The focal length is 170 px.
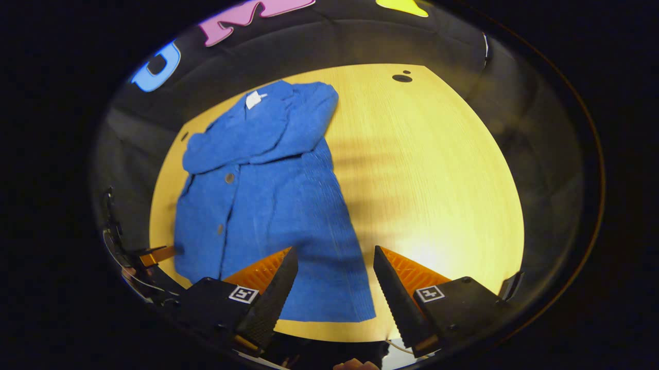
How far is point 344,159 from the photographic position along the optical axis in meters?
0.251

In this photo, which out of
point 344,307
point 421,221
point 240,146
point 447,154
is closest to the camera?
point 344,307

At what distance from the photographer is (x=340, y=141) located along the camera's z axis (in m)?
0.267

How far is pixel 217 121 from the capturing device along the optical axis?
16.21 inches

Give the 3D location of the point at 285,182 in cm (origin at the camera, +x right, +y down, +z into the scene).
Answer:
(-6.7, -1.1, 23.6)

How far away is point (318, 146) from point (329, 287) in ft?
0.744

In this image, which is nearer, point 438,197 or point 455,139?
point 438,197

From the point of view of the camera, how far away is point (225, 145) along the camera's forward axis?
0.295 meters

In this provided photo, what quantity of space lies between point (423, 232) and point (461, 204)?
78mm

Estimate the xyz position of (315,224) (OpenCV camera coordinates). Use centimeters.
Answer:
(-2.0, 5.1, 20.2)

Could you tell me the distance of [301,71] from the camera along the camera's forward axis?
41.8 cm

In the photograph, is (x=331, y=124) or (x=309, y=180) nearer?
(x=309, y=180)

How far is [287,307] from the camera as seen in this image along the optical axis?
0.163m

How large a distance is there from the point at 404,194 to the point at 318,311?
0.215m

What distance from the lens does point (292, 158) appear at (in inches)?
10.00

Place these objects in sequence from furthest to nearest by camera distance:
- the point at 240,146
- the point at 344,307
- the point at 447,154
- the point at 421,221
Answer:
the point at 240,146, the point at 447,154, the point at 421,221, the point at 344,307

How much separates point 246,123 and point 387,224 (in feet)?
1.235

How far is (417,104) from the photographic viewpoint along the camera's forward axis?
0.274 meters

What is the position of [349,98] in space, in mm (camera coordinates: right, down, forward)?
(41, -227, 313)

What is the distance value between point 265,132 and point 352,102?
194 millimetres

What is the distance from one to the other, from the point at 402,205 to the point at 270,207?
0.603 feet

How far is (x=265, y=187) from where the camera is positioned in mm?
240

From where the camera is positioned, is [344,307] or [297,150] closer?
[344,307]
